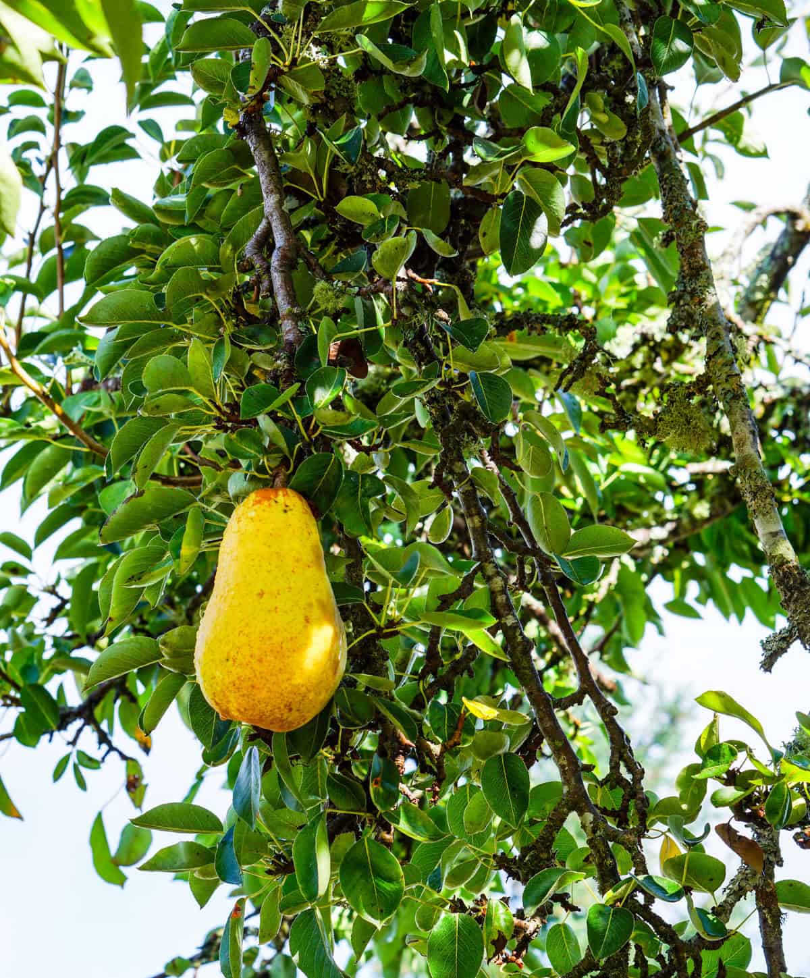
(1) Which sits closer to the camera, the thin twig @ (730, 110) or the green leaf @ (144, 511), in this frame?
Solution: The green leaf.
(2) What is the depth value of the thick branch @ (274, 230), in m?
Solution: 0.748 m.
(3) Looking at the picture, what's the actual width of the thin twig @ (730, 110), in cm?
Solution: 0.6 cm.
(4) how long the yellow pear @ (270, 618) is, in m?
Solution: 0.108 m.
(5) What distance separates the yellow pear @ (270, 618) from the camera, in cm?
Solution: 63.0 cm.
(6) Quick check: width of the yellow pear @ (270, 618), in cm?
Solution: 6.2 cm.
